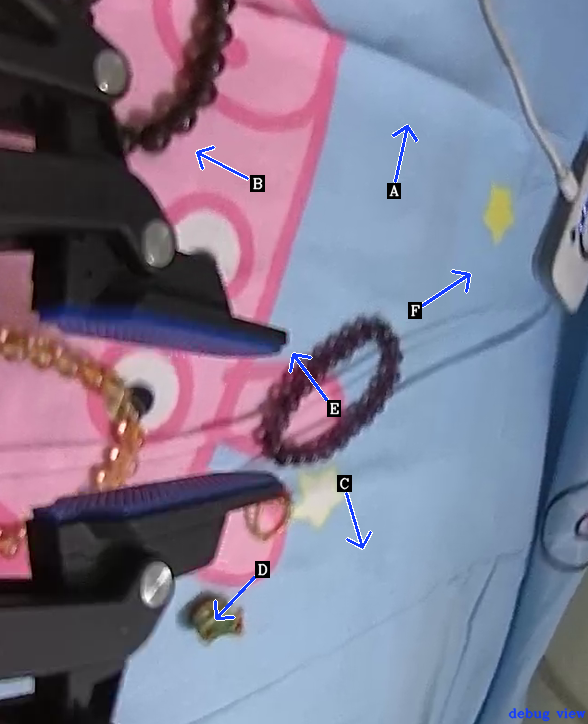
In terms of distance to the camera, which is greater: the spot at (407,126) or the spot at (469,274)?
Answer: The spot at (469,274).
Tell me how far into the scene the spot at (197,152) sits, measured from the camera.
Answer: About 15.7 centimetres.
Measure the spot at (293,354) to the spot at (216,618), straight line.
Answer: About 10.0 centimetres.
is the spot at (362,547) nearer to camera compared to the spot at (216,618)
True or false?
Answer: False.
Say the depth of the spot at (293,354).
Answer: About 19.8 centimetres.
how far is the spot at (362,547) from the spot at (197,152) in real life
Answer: About 18.1 centimetres.
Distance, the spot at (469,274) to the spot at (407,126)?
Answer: About 8.0 centimetres.
